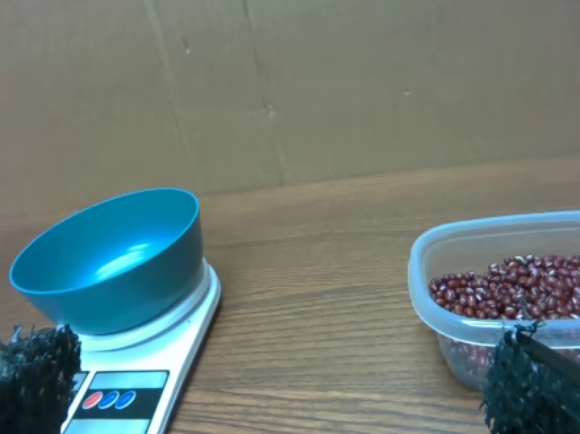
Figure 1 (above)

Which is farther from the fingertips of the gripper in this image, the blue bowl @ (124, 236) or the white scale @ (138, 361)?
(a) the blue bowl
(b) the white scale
(a) the blue bowl
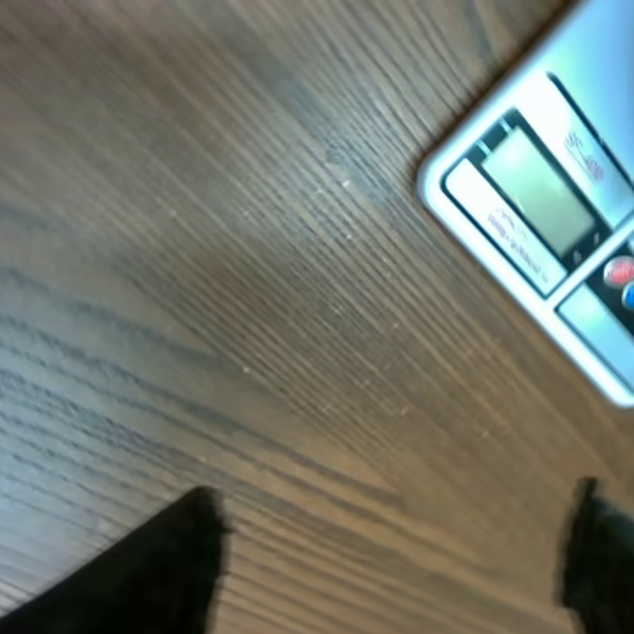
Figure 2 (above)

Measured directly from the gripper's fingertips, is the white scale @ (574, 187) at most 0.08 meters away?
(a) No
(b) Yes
(a) No
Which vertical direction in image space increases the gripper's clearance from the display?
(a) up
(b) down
(b) down
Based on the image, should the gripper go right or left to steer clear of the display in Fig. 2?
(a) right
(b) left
(b) left
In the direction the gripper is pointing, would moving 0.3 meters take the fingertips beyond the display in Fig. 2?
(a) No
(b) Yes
(b) Yes
